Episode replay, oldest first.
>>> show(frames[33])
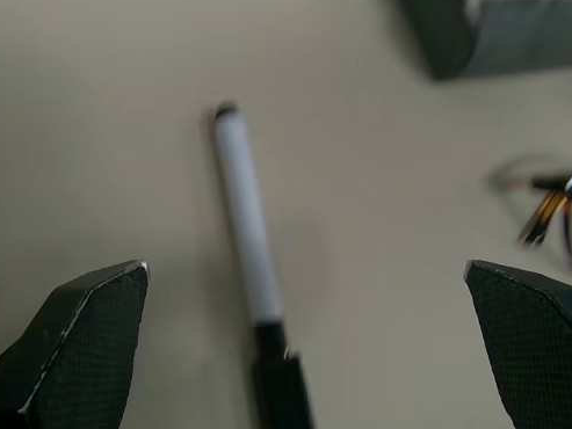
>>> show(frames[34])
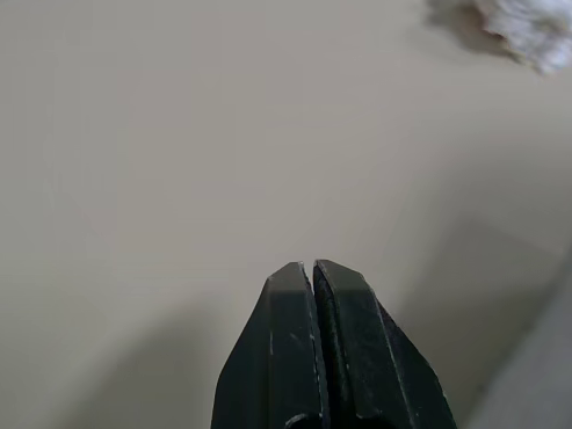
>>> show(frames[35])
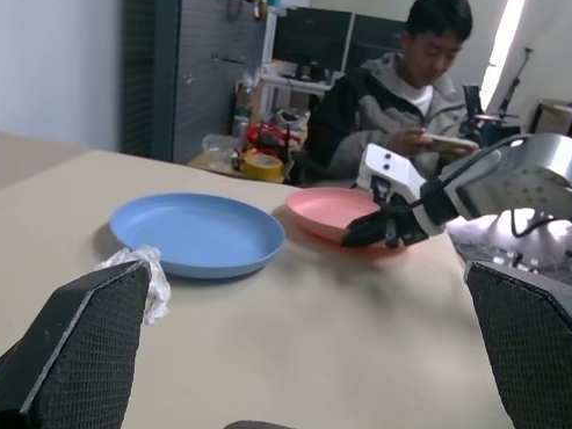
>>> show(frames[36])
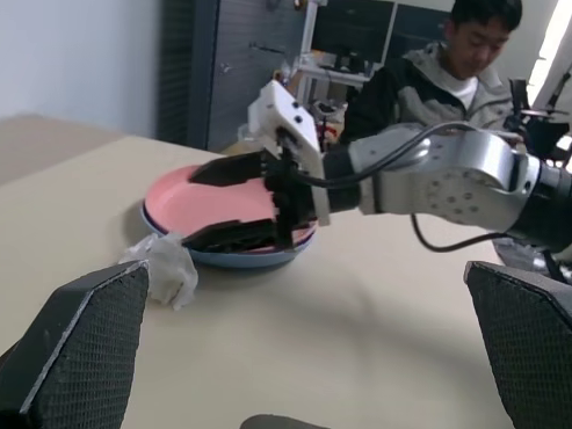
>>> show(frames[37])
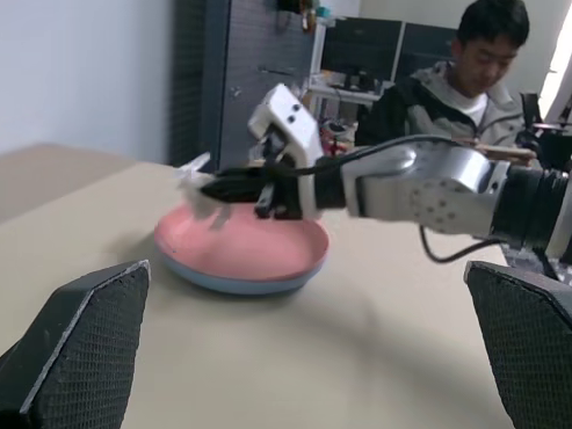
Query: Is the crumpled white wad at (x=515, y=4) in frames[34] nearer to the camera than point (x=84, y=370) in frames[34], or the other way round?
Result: point (x=84, y=370) in frames[34]
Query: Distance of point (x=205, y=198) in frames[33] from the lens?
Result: 0.140 metres
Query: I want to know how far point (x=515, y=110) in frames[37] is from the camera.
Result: 1.292 metres
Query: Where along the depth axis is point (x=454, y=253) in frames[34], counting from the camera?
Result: 0.152 metres
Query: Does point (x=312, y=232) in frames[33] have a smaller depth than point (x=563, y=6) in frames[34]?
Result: yes
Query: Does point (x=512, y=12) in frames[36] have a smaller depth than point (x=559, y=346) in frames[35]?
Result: no
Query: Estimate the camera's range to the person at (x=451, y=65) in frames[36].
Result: 1.226 metres
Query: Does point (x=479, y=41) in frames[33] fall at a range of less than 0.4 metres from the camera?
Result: yes
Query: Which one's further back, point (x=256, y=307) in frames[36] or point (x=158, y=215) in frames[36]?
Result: point (x=158, y=215) in frames[36]
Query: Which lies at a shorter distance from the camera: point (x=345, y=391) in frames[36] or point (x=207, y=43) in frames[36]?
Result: point (x=345, y=391) in frames[36]
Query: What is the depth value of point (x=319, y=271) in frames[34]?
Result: 0.086 metres
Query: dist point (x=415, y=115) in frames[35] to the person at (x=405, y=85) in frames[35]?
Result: 0.088 metres
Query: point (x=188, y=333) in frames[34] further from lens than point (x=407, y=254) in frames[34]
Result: no
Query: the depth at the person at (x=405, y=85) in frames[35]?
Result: 1.289 metres
